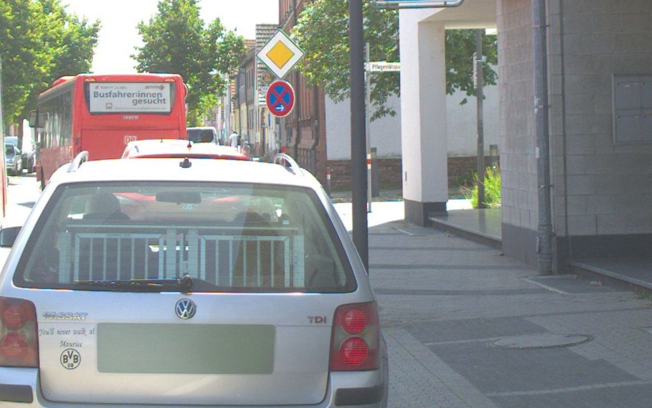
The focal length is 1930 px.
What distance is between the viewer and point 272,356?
7.32 m

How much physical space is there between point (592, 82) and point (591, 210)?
1274 mm

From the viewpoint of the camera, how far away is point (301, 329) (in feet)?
24.1

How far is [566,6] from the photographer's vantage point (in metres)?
19.6

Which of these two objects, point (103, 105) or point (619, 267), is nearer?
point (619, 267)

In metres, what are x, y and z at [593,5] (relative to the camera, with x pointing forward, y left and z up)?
(19.43, -2.67, 1.97)

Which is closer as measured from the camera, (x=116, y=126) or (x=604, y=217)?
(x=604, y=217)

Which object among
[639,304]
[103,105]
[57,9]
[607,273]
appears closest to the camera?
[639,304]

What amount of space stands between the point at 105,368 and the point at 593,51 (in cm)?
1282

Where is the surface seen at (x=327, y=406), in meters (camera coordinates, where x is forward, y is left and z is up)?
(7.41, -0.01, -0.77)

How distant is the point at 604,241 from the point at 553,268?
848mm

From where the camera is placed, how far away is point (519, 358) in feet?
43.7

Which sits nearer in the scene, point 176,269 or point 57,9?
point 176,269

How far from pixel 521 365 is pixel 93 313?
604 centimetres

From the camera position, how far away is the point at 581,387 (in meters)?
11.6

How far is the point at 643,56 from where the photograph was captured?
63.9ft

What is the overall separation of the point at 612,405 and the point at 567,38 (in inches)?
354

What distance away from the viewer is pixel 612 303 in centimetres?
1645

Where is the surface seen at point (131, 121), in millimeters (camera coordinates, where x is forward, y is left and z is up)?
(41718, 4222, 1785)

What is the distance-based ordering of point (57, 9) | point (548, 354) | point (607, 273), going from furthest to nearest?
point (57, 9)
point (607, 273)
point (548, 354)

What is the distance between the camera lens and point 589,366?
12.6 meters

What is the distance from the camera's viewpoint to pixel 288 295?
7484 millimetres

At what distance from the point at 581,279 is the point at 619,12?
272 cm
